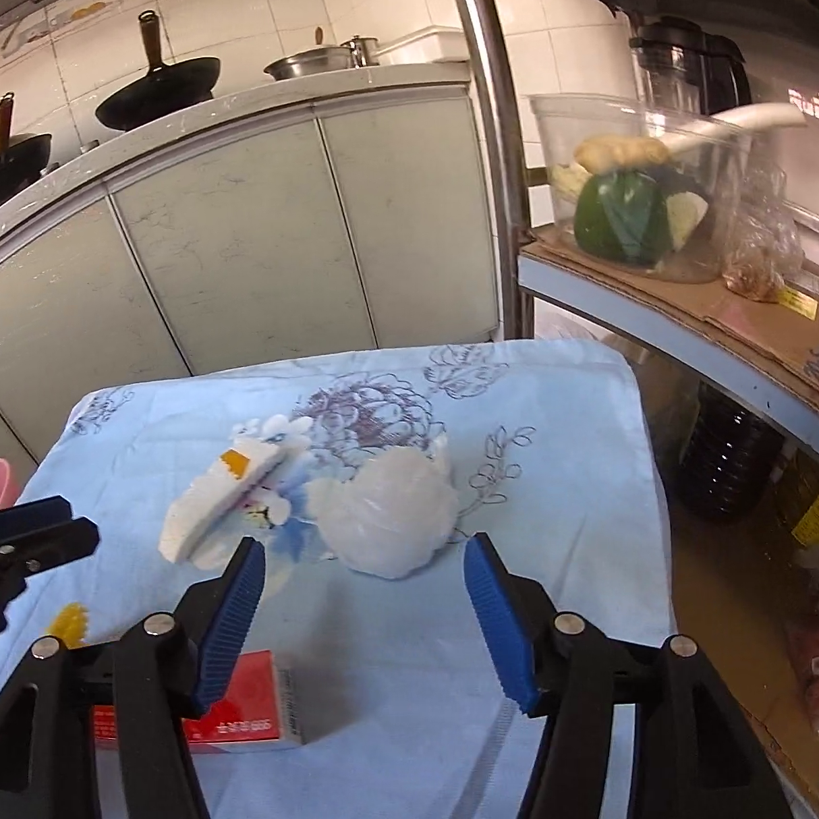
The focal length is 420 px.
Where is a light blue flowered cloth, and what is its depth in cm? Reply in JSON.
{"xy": [565, 463], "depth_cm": 20.7}
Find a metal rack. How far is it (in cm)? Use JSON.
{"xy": [700, 342], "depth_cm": 23.2}
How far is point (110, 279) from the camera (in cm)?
58.6
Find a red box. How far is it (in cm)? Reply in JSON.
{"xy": [235, 713], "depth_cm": 13.3}
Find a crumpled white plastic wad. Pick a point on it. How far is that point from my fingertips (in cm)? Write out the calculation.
Where the fingertips would meet: pixel (366, 551), depth ≈ 12.9 cm
Crumpled white plastic wad: pixel (397, 517), depth ≈ 16.3 cm
Forward = object depth − fingertip depth = 16.3 − 12.9 = 3.4 cm
Right of the fingertips ≈ 1.2 cm
Down from the fingertips ≈ -0.5 cm
Total distance = √(forward² + right² + down²) = √(3.4² + 1.2² + (-0.5)²) = 3.6 cm
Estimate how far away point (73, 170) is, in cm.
43.9
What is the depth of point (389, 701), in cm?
14.7
